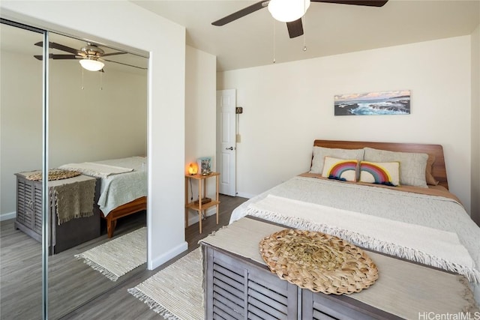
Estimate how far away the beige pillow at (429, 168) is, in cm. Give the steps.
Endpoints: (429, 154), (432, 185)
True size ≈ 37.4 cm
Apparent size = √((432 - 429)² + (185 - 154)²) = 31 px
Focal length ≈ 230 px
Distance from the camera = focal length × true size / apparent size = 230 × 37.4 / 31 = 277.5 cm
